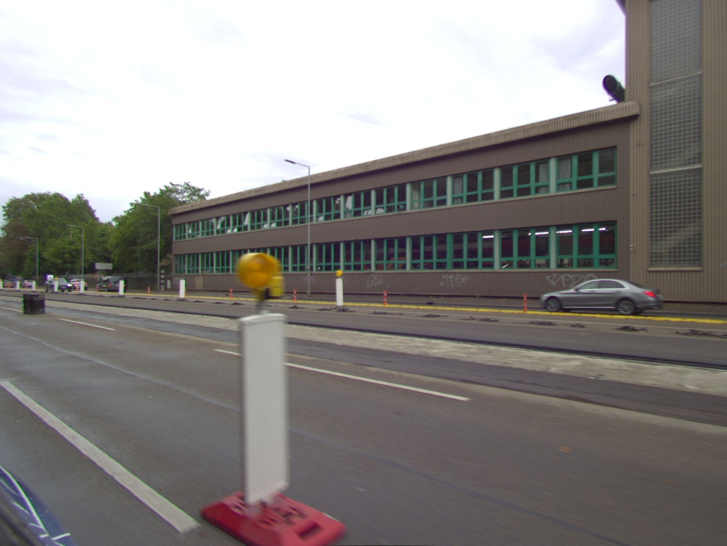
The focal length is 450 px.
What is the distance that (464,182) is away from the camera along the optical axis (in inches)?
1191

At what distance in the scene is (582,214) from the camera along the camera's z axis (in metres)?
24.7

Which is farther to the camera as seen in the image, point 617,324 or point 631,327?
point 617,324

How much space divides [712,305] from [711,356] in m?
17.0

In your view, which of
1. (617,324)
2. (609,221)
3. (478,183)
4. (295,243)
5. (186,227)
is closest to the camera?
(617,324)

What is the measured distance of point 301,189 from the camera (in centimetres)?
4214

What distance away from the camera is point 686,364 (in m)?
7.06

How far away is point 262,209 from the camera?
46673mm

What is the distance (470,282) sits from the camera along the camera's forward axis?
29661 millimetres

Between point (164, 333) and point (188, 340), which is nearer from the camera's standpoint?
point (188, 340)

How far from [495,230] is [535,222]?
2.69 meters

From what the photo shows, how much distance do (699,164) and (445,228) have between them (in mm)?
14588

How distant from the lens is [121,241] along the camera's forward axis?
6221cm

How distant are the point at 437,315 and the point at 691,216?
48.3ft

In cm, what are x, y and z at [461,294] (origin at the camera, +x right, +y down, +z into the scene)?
(660, 137, 3008)

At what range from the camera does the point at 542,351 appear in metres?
8.71

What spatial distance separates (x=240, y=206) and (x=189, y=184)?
1781 cm

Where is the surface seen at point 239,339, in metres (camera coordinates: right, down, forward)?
(-3.18, 1.66, 11.84)

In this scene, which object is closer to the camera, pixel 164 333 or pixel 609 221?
pixel 164 333

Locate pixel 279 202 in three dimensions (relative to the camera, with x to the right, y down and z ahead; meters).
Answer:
(-8.11, -6.70, 44.61)

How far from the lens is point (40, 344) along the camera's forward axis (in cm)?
1143

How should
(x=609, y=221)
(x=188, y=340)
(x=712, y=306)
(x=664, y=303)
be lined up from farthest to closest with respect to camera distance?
1. (x=609, y=221)
2. (x=712, y=306)
3. (x=664, y=303)
4. (x=188, y=340)

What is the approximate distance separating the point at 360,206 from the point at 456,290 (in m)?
18.2
